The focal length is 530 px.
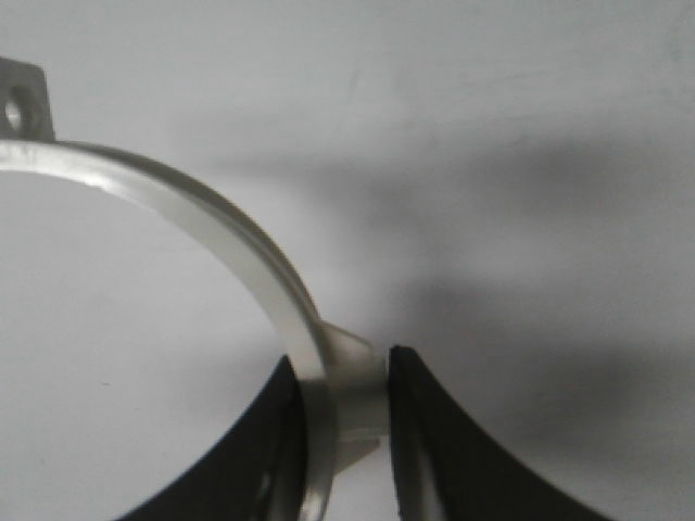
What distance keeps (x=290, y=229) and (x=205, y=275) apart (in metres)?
0.036

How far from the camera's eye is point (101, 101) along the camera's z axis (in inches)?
7.69

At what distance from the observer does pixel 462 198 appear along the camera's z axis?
0.627 feet

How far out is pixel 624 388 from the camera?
0.629 ft

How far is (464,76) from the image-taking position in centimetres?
18.9

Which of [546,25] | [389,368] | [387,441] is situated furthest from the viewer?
[546,25]

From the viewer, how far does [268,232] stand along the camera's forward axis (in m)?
0.195

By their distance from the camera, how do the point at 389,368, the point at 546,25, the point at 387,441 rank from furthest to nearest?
1. the point at 546,25
2. the point at 389,368
3. the point at 387,441

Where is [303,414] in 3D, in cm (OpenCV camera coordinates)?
(-0.7, 2.7, 8.7)

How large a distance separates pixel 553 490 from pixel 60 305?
0.616 feet

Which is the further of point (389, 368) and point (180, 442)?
point (180, 442)

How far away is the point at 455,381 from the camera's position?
0.639 feet

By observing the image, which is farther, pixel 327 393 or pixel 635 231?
pixel 635 231

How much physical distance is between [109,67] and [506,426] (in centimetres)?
19.3

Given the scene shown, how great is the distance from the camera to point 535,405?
0.194m

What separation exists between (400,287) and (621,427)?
0.093m

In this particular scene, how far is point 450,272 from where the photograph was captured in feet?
0.632

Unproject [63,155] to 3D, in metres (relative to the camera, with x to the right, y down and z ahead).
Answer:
(-0.048, -0.016, 0.093)

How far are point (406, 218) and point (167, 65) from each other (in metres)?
0.102

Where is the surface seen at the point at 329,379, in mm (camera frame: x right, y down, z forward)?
(-3, 25, 101)

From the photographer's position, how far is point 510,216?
19.1 cm

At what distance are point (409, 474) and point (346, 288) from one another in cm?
12.6

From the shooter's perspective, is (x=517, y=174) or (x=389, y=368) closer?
(x=389, y=368)
